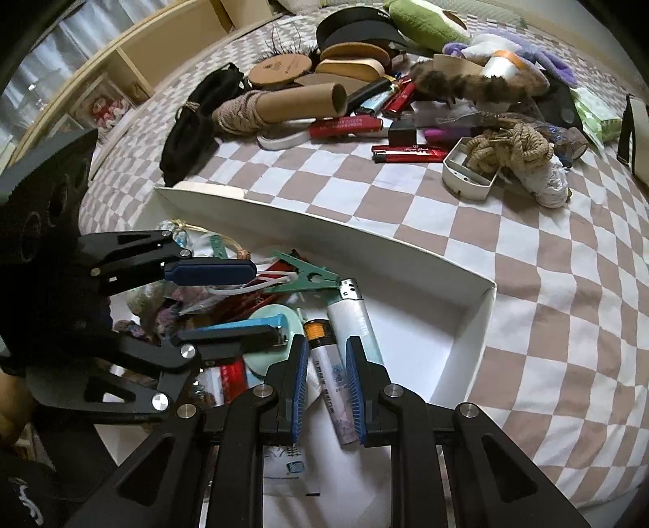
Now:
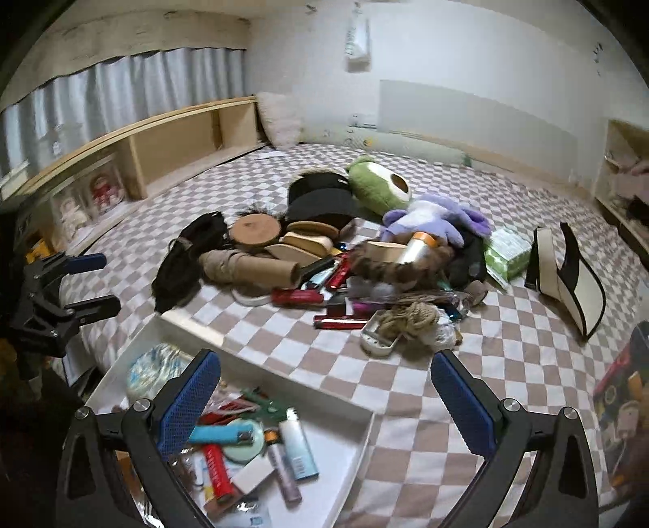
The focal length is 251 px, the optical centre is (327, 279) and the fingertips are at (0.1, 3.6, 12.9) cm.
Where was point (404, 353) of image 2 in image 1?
[504, 199]
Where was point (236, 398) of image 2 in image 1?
[262, 271]
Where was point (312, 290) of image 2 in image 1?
[365, 115]
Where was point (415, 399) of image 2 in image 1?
[529, 269]
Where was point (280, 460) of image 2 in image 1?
[331, 373]
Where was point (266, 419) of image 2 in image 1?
[308, 299]
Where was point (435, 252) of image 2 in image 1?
[528, 72]
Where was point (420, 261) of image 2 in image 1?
[512, 78]
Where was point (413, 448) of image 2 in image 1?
[529, 351]
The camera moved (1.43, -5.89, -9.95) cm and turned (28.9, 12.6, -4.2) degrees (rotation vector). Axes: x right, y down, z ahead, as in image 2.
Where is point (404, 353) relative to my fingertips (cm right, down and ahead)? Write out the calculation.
Match in image 1: (504, 199)
Lens distortion: too large to triangulate
Depth by eye ≈ 31.3 cm
Right of the camera ≈ 10.3 cm
Down from the camera ≈ 9.8 cm
From the fingertips = (right, down, depth) - fingertips = (10.3, 9.8, 31.3) - (0.1, 3.6, 12.9) = (10.2, 6.2, 18.4) cm
Would closing now pinch that exact spot? no
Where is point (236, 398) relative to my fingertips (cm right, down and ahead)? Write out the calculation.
Match in image 1: (262, 271)
Lens distortion: too large to triangulate
Depth by eye ≈ 24.9 cm
Right of the camera ≈ -10.3 cm
Down from the camera ≈ 13.6 cm
From the fingertips = (right, down, depth) - fingertips = (-10.3, 13.6, 24.9) - (0.1, 3.6, 12.9) = (-10.4, 10.0, 12.0) cm
Would closing now pinch that exact spot? no
